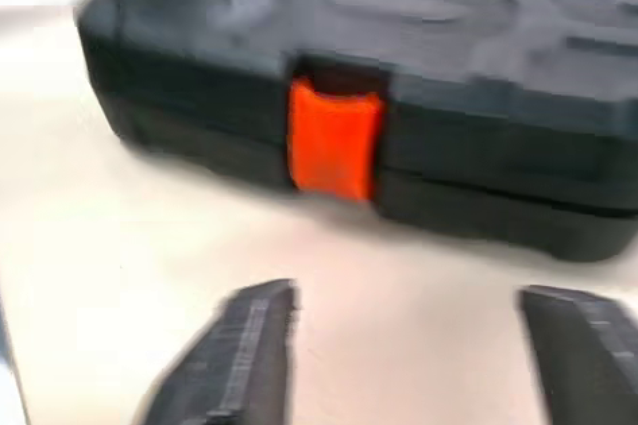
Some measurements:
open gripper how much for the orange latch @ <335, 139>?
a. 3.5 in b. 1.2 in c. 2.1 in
b
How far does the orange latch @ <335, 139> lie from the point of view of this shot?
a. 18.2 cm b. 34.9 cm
a
